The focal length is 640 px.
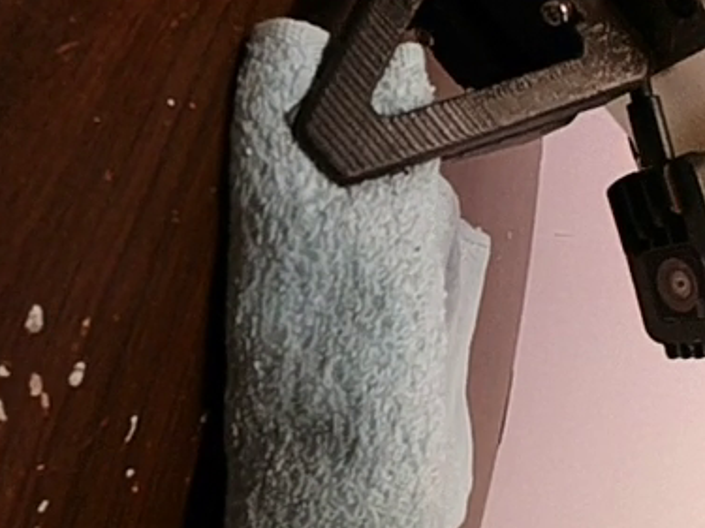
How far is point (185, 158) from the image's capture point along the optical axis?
115mm

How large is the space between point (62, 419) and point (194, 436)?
0.127 feet

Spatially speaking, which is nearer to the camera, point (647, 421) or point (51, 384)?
point (51, 384)

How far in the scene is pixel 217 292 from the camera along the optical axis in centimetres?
12.9

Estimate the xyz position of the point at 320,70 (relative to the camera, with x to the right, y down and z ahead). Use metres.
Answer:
(-0.006, -0.039, 0.123)

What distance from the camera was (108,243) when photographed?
0.099 metres

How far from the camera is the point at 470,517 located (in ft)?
1.677

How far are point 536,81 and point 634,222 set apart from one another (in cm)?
6.2

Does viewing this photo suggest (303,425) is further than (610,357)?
No

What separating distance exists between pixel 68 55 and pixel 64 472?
6.6 centimetres

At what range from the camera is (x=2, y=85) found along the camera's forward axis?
0.075 m

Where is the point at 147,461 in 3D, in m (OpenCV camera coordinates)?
(-0.038, 0.037, 0.112)

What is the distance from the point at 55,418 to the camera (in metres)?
0.089

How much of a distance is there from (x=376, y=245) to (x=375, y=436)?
0.036 metres

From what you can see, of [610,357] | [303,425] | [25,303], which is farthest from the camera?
[610,357]

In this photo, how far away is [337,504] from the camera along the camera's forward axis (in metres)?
0.111

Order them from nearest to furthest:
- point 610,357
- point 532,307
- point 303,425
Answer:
1. point 303,425
2. point 610,357
3. point 532,307

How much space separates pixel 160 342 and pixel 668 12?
126 mm

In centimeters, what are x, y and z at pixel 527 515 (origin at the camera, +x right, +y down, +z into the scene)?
(17.8, 24.9, 58.9)

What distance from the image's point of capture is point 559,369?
645mm

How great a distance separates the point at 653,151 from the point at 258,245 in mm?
111

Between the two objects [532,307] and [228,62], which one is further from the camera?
[532,307]

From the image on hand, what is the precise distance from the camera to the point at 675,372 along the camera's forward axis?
23.77 inches
